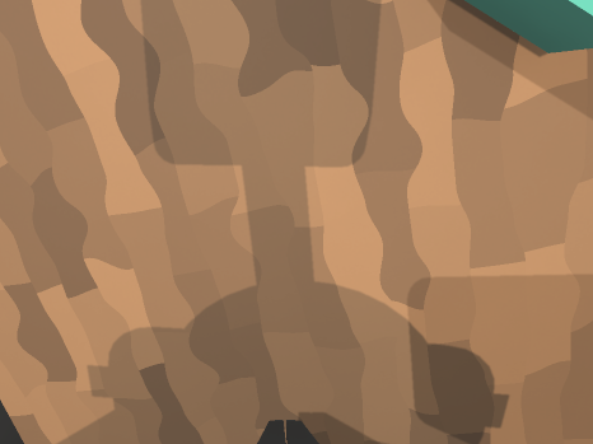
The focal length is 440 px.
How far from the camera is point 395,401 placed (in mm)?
139

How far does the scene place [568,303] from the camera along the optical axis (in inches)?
5.00

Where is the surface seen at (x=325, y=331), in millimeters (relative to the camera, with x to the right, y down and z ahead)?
(8, 34, 133)

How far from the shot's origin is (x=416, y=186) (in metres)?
0.12

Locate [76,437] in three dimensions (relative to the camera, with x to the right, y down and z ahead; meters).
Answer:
(-0.082, 0.080, 0.150)

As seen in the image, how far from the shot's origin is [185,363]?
13.8 cm

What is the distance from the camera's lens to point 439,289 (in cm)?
12.7

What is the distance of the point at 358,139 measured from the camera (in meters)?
0.12

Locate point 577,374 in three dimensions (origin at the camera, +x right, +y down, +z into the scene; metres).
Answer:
(0.082, 0.045, 0.134)

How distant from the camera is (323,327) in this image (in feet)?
0.43

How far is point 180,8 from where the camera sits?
0.11 m

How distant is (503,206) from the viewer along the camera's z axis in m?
0.12
